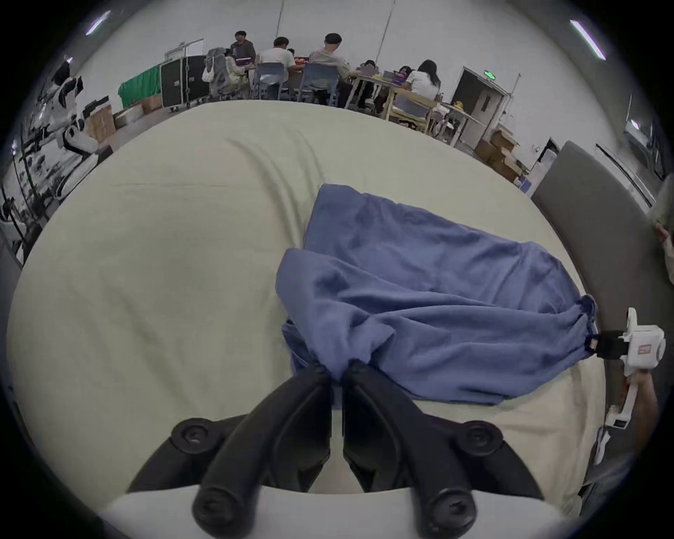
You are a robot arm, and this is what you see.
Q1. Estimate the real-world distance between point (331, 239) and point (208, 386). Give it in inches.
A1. 6.9 inches.

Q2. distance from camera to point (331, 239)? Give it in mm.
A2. 205 millimetres.

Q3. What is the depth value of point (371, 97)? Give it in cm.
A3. 291.6 centimetres.

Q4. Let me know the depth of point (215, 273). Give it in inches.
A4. 6.4 inches.

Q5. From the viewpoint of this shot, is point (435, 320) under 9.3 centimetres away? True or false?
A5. False.

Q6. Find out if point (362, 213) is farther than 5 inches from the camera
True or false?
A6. True.

